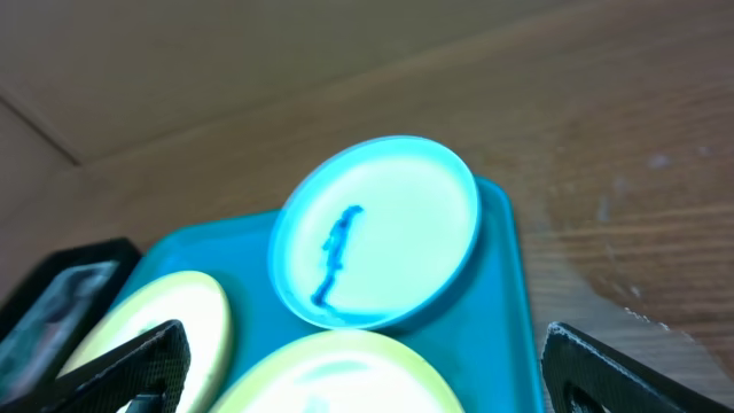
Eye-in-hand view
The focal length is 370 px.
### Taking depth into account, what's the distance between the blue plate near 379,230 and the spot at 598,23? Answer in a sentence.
It's about 37 centimeters.

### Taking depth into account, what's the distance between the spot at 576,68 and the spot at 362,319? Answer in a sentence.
It's about 34 centimeters.

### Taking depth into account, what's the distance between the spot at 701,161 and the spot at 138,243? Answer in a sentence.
It's about 61 centimeters.

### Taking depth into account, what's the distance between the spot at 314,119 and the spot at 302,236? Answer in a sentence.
It's about 26 centimeters.

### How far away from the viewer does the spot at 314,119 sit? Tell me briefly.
55 centimeters, roughly.

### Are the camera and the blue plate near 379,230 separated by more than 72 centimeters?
No

